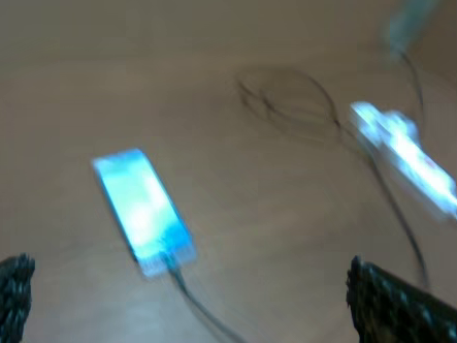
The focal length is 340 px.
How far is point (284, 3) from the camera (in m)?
0.716
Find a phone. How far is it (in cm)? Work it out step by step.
Location: (156, 232)
Edge pixels: (118, 221), (169, 197)
Size in the image = √((169 − 118)² + (221 − 197)²) = 56 px
True size ≈ 7.2 cm
Depth = focal length × true size ÷ size in the image = 340 × 7.2 ÷ 56 = 43.7 cm
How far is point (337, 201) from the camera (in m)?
0.519
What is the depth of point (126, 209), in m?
0.428
